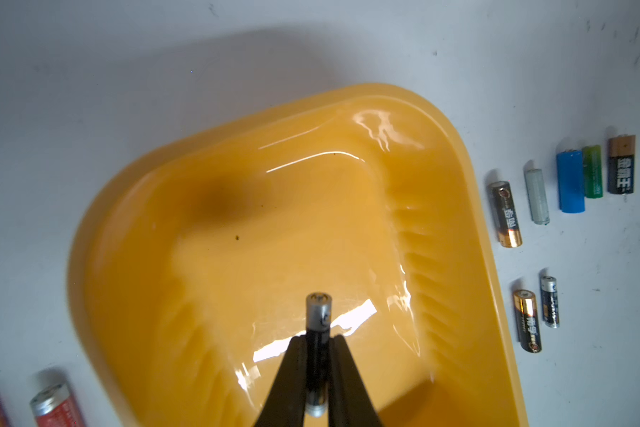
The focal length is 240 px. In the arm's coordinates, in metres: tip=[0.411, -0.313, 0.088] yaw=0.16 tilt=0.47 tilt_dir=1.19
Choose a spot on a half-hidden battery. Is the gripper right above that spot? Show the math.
Half-hidden battery: at (317, 312)
Going straight down, the gripper lands at: (319, 344)
Gap right in the image ≈ -0.002 m
Gap up in the image ≈ 0.017 m
Image right, in the arm's axes = (cos(yaw), sin(yaw)) = (cos(0.16), sin(0.16)) = (0.987, 0.159)
Image up, in the arm's axes = (-sin(yaw), cos(yaw)) = (-0.159, 0.987)
Move = gap right × image right + gap up × image up = -0.002 × (0.987, 0.159) + 0.017 × (-0.159, 0.987) = (-0.005, 0.016) m
Target = tip + move = (0.411, -0.313) + (-0.005, 0.016) = (0.406, -0.297) m
Distance to move = √((-0.005)² + 0.016²) = 0.017 m
Lined up (within 0.02 m)? 0.017 < 0.02, so yes
